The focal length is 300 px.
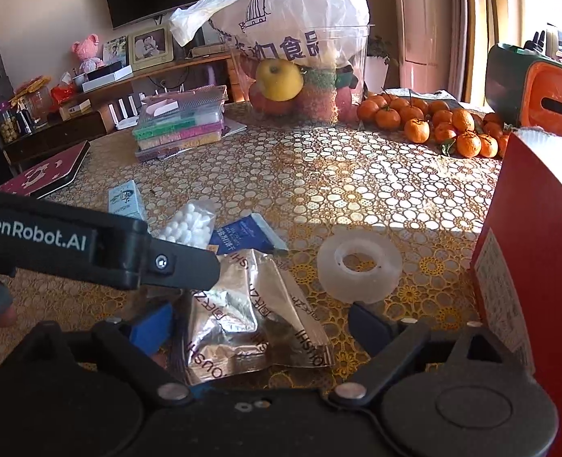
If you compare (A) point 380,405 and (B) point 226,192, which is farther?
(B) point 226,192

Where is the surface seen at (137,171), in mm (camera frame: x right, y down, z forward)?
(-195, -79, 375)

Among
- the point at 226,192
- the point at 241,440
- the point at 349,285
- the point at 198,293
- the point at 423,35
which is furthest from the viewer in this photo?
the point at 423,35

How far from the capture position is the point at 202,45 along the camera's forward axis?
1.51 metres

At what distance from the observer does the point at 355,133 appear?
384 mm

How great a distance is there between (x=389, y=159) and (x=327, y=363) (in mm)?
253

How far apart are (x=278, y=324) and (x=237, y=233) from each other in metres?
0.09

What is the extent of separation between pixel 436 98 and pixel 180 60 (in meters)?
1.47

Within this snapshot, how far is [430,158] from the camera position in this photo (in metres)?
0.32

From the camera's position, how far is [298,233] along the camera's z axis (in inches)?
9.58

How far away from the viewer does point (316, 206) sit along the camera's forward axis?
0.881 ft

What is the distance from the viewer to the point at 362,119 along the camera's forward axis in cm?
40.5

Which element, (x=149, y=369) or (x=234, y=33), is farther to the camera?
(x=234, y=33)

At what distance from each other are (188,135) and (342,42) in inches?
9.50

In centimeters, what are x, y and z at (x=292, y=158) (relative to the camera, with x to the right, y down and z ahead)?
(1.4, -8.0, 34.3)

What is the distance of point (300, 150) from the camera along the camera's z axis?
358mm

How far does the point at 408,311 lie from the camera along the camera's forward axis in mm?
175

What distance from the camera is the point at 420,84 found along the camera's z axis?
50.97 inches

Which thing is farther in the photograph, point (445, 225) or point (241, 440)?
point (445, 225)

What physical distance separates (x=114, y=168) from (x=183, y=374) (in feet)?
1.26

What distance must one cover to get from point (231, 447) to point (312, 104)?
41.2 cm

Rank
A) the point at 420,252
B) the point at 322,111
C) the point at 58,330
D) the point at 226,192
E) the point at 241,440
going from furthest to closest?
1. the point at 322,111
2. the point at 226,192
3. the point at 420,252
4. the point at 58,330
5. the point at 241,440

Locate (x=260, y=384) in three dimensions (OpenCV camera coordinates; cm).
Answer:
(-1.0, 8.5, 14.9)
